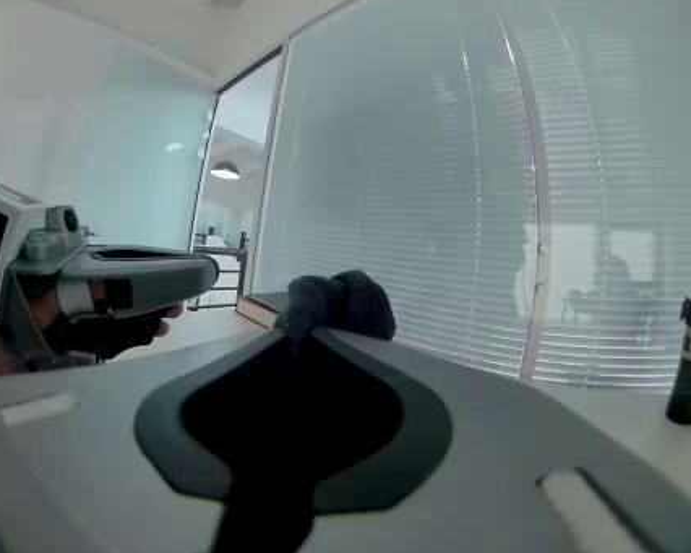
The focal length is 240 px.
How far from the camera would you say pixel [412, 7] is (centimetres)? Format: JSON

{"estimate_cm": 60.8}

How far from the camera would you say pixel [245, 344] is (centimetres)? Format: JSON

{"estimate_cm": 9.0}

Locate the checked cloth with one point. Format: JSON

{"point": null}

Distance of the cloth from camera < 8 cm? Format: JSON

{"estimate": false}

